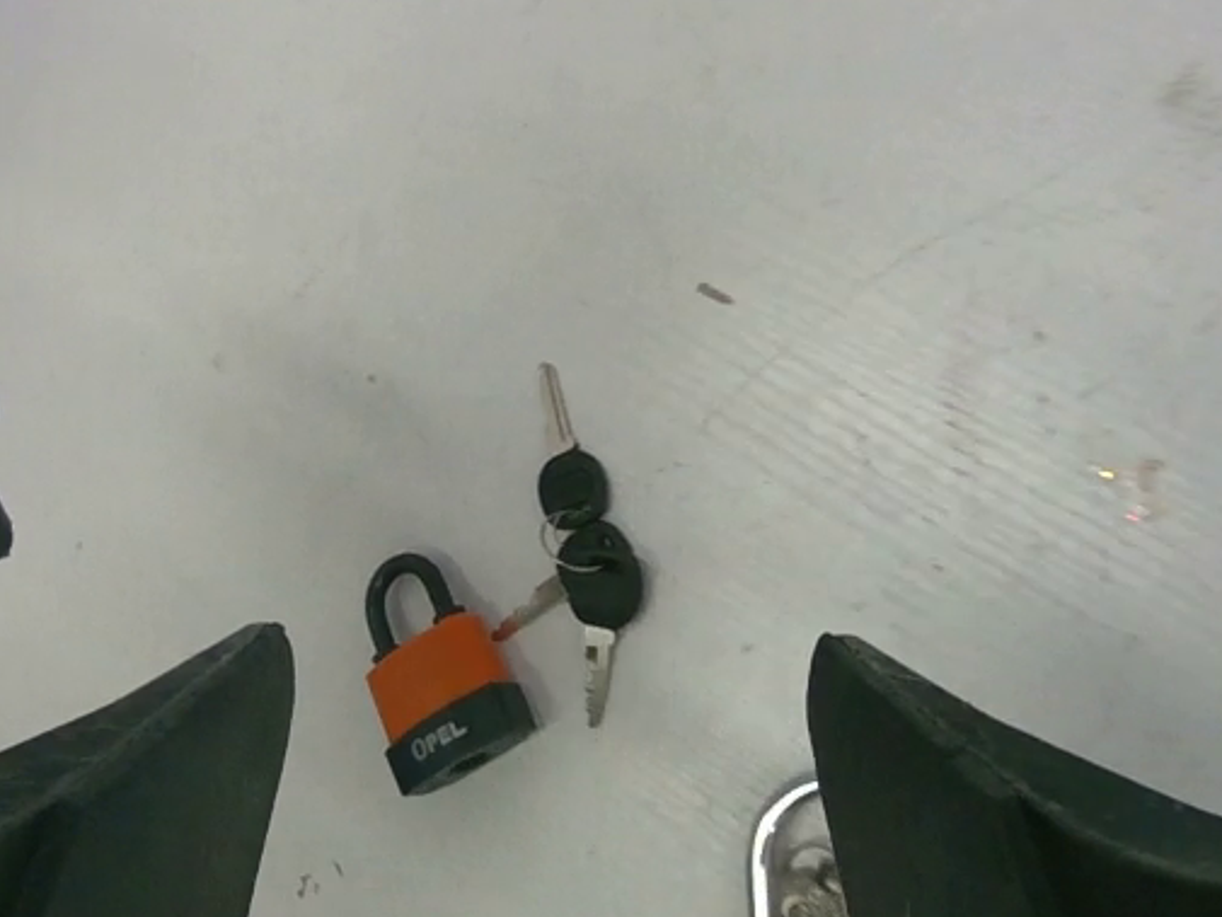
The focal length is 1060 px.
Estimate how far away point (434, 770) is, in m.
0.313
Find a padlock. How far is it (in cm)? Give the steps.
Position in the image: (451, 700)
Endpoints: (371, 693), (490, 639)
Apparent span = sqrt((490 - 371)**2 + (693 - 639)**2) = 131 px
Real span ~ 4.2 cm
Depth = focal length * real span / apparent span = 1060 * 4.2 / 131 = 34.0 cm
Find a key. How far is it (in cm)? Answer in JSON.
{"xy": [572, 489], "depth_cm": 32.2}
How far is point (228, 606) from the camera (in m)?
0.384
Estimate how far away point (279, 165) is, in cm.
39.1
